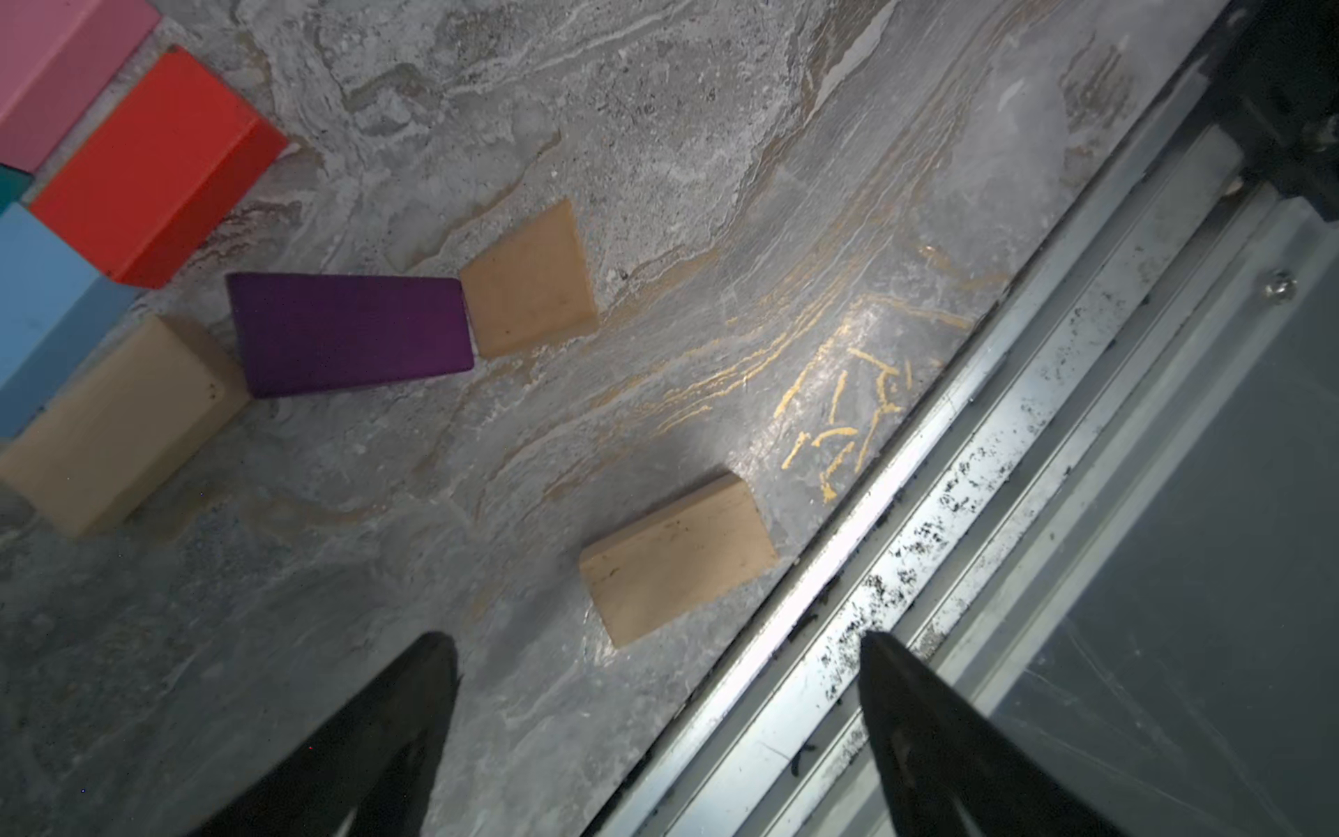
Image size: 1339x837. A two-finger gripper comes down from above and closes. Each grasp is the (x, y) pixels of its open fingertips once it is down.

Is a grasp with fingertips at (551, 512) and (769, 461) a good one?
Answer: No

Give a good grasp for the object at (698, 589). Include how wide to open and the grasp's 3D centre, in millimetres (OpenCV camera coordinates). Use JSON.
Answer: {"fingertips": [[646, 478], [709, 624]], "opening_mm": 53, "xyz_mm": [6, 50, 161]}

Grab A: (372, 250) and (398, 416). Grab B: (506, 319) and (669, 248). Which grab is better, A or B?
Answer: A

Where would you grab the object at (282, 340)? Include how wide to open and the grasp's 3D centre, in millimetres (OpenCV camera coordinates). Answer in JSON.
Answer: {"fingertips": [[370, 234], [400, 432]], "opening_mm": 57, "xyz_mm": [-84, -18, 143]}

